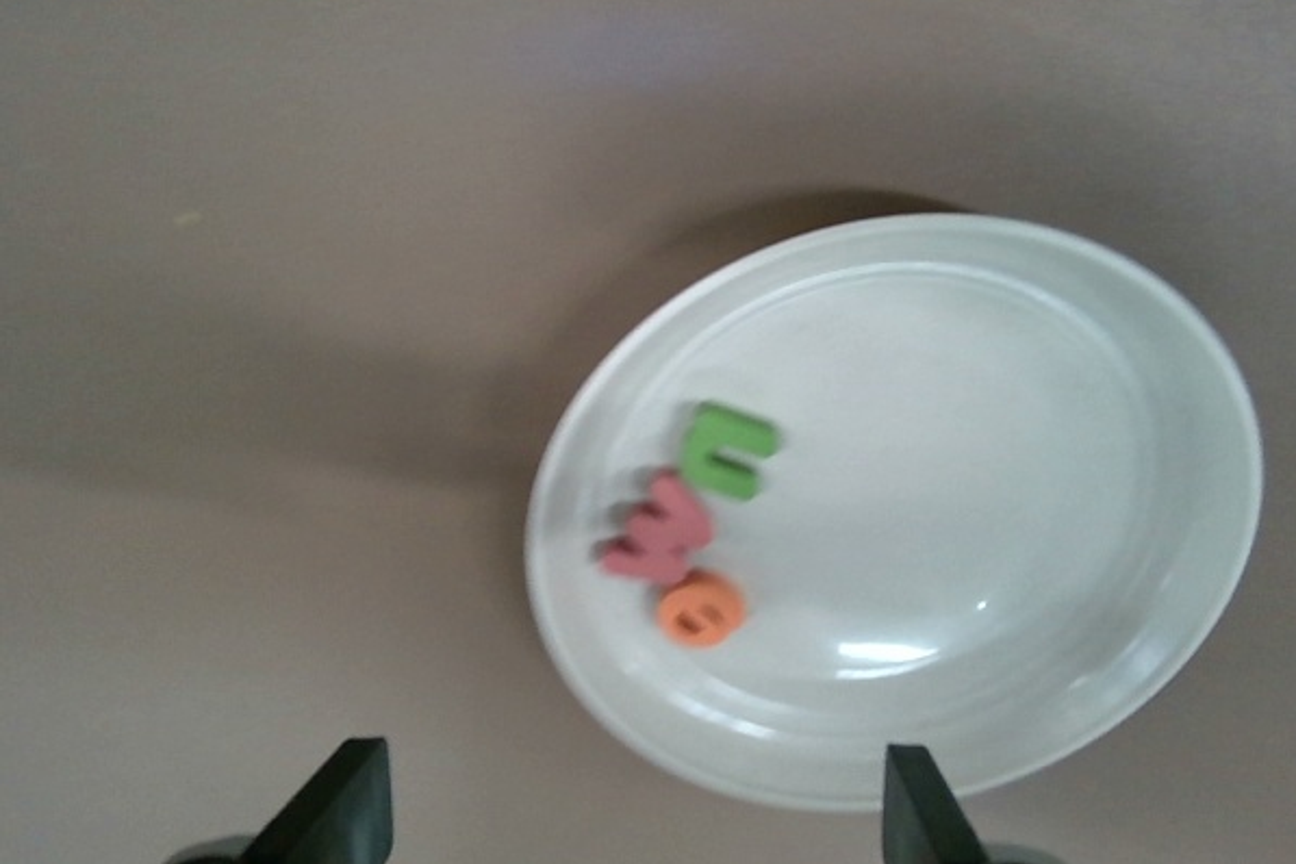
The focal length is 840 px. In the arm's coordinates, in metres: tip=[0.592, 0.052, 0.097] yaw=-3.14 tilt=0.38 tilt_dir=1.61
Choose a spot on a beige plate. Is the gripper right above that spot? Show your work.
Beige plate: pixel (1023, 476)
Where the gripper would land: (653, 523)
Gap right in the image ≈ 0.106 m
Gap up in the image ≈ 0.011 m
Image right, in the arm's axes = (cos(yaw), sin(yaw)) = (cos(-3.14), sin(-3.14)) = (-1.000, -0.002)
Image up, in the arm's axes = (-sin(yaw), cos(yaw)) = (0.002, -1.000)
Move = gap right × image right + gap up × image up = 0.106 × (-1.000, -0.002) + 0.011 × (0.002, -1.000) = (-0.106, -0.011) m
Goal = tip + move = (0.592, 0.052) + (-0.106, -0.011) = (0.486, 0.041) m
Length of the move = √((-0.106)² + (-0.011)²) = 0.107 m
Lined up (within 0.02 m)? 0.107 ≥ 0.02, so no
